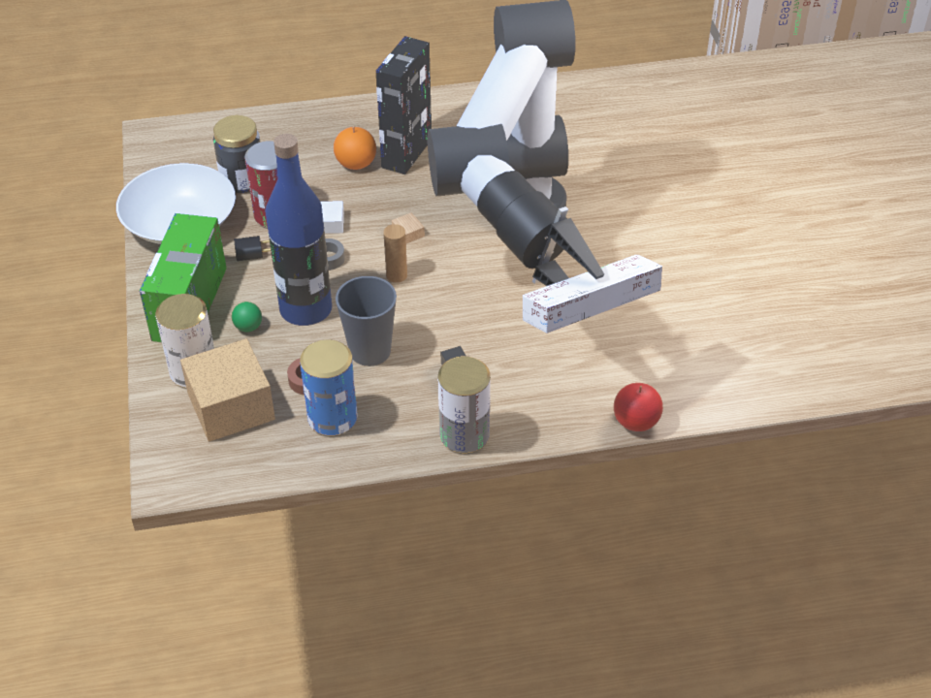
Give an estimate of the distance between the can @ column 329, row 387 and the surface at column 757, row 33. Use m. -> About 1.3 m.
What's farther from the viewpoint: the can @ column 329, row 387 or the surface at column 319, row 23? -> The surface at column 319, row 23 is the farther one.
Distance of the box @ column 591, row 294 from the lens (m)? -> It's roughly 1.7 m from the lens.
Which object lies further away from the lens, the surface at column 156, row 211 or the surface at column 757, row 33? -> the surface at column 757, row 33
